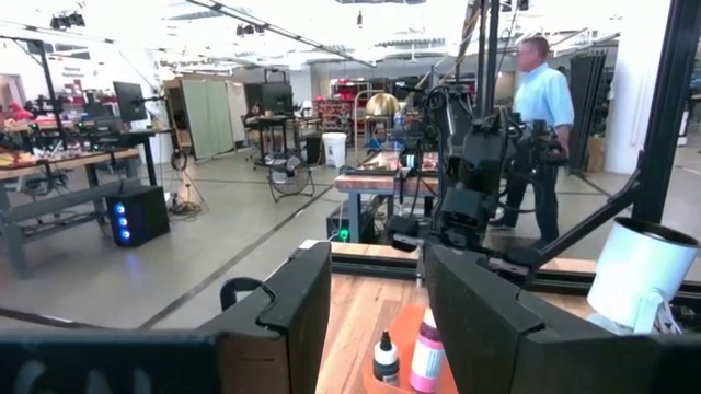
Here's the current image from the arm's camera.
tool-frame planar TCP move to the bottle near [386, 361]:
right by 29 mm, down by 271 mm
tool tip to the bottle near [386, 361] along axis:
235 mm
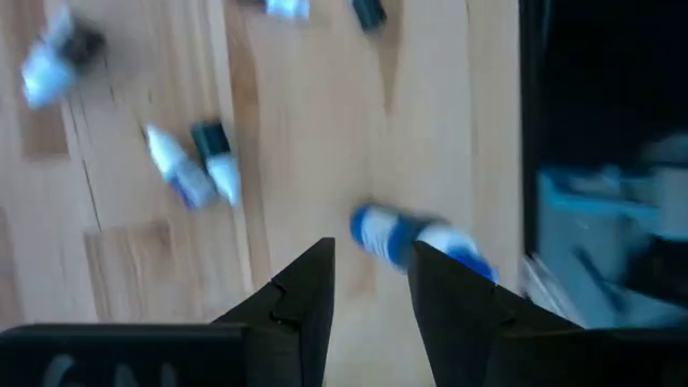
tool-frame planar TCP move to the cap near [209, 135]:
left by 87 mm, up by 21 mm
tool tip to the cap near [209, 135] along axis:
96 mm
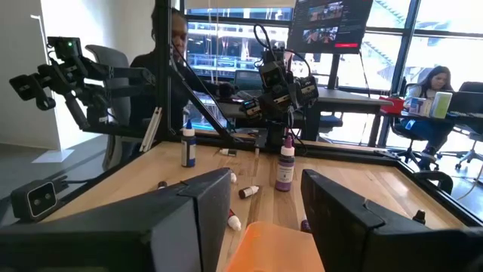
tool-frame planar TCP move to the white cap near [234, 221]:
left by 31 mm, down by 212 mm
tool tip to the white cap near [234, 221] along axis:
225 mm
